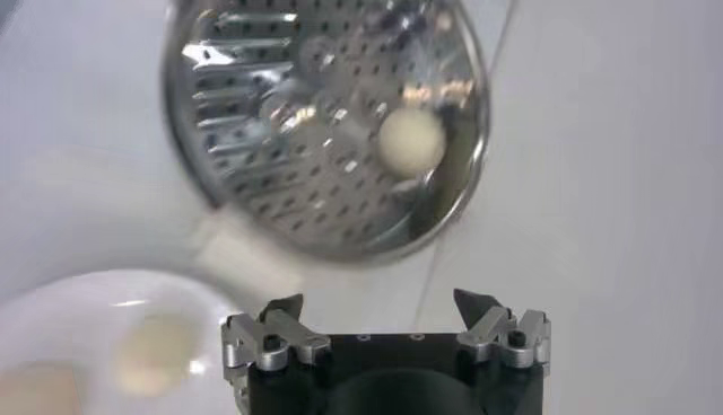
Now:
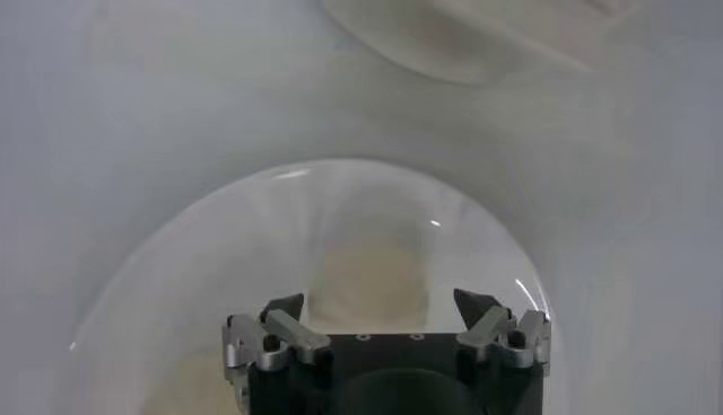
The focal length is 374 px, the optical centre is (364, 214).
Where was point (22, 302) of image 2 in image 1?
out of view
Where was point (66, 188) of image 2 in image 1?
out of view
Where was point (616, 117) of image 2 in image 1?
[353, 275]
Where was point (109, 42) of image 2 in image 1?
[42, 170]
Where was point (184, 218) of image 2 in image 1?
[52, 285]
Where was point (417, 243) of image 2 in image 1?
[198, 325]
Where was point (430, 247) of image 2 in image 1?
[206, 329]
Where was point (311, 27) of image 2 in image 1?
[175, 188]
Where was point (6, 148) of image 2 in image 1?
out of view
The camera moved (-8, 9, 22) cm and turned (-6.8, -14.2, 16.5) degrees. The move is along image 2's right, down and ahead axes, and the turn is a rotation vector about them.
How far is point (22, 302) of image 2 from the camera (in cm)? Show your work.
Same point in image 1: out of view, so can't triangulate
Estimated depth ≈ 20.4 cm
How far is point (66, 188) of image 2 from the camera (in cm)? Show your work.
Same point in image 1: out of view, so can't triangulate
Estimated depth ≈ 21.0 cm
